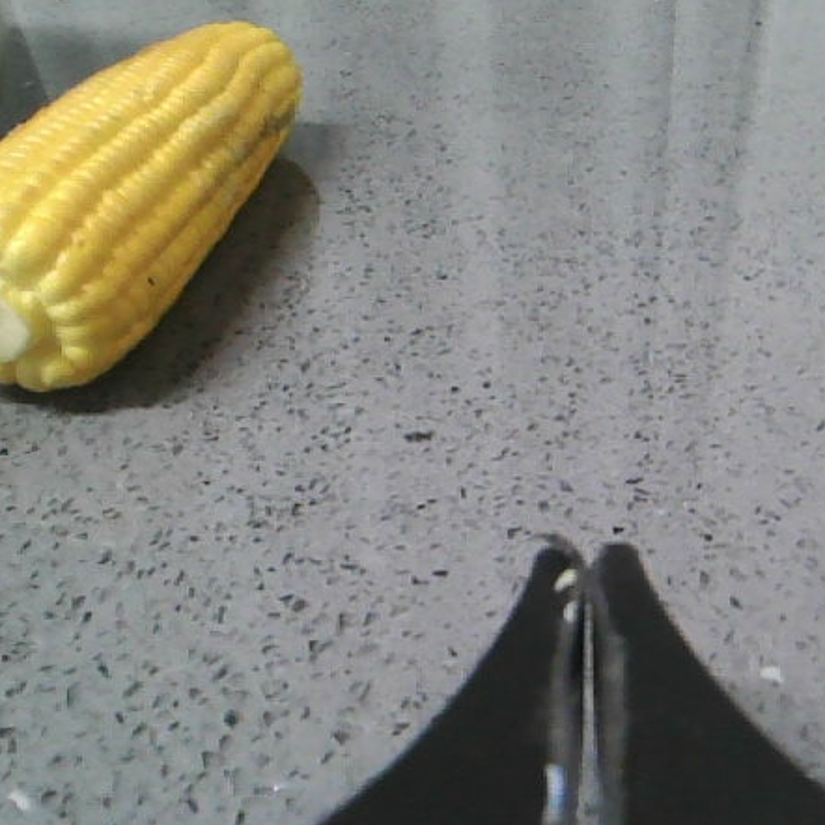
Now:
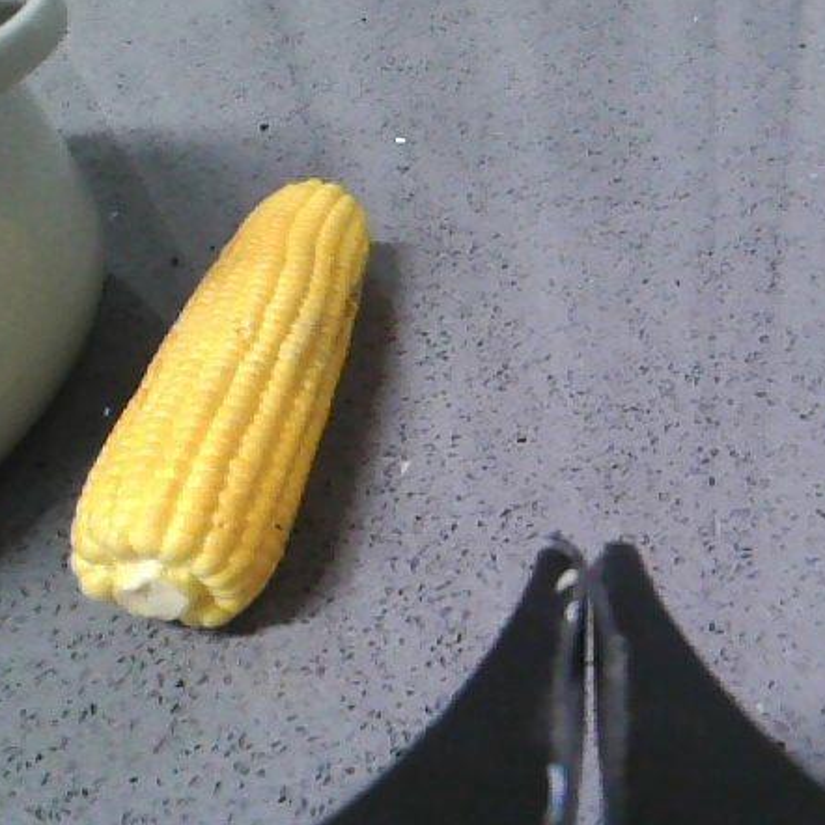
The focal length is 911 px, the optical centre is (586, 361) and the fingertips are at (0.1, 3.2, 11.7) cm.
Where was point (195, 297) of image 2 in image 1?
[97, 74]
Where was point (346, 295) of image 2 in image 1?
[266, 117]
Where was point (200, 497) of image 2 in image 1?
[62, 209]
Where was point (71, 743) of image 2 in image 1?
out of view
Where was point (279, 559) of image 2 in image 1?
[146, 326]
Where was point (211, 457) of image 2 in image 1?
[83, 179]
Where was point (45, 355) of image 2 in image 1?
out of view
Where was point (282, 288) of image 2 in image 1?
[196, 77]
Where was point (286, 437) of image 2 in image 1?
[175, 200]
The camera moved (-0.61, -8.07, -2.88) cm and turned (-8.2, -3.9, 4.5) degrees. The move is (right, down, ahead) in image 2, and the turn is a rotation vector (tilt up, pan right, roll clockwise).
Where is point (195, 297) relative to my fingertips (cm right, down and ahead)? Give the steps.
Same point in image 1: (97, 74)
Lens distortion: small
Corrected for the turn = (97, 74) rotated by (8.2, 3.9, -4.5) degrees = (124, -25)
Disparity in y = -25 - 297 = -322 px
Pixels from centre = -25 - 361 = -386 px
Depth = (focal length * move down - pixels from centre * move ahead) / disparity = (911 * (-8.07) - (-386) * (-2.88)) / (-322) = (-7351.77 - 1111.68) / (-322) = -8463.45 / (-322) = 26.3 cm
Right of the camera = (x - centre x) * depth / focal length = (195 - 586) * 26.3 / 911 = -11.3 cm
Down from the camera = (y - centre y) * depth / focal length = (297 - 361) * 26.3 / 911 = -1.8 cm
From the fingertips = (right, down, depth) - fingertips = (-11.3, -1.8, 26.3) - (0.1, 3.2, 11.7) = (-11.4, -5.0, 14.6) cm
Between the fingers? no
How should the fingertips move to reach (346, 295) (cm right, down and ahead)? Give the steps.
Same point in image 1: (266, 117)
Lens distortion: small
Corrected for the turn = (266, 117) rotated by (8.2, 3.9, -4.5) degrees = (297, 3)
Disparity in y = 3 - 295 = -292 px
Pixels from centre = 3 - 361 = -358 px
Depth = (focal length * move down - pixels from centre * move ahead) / disparity = (911 * (-8.07) - (-358) * (-2.88)) / (-292) = (-7351.77 - 1031.04) / (-292) = -8382.81 / (-292) = 28.7 cm
Right of the camera = (x - centre x) * depth / focal length = (346 - 586) * 28.7 / 911 = -7.6 cm
Down from the camera = (y - centre y) * depth / focal length = (295 - 361) * 28.7 / 911 = -2.1 cm
From the fingertips = (right, down, depth) - fingertips = (-7.6, -2.1, 28.7) - (0.1, 3.2, 11.7) = (-7.7, -5.3, 17.0) cm
Between the fingers? no
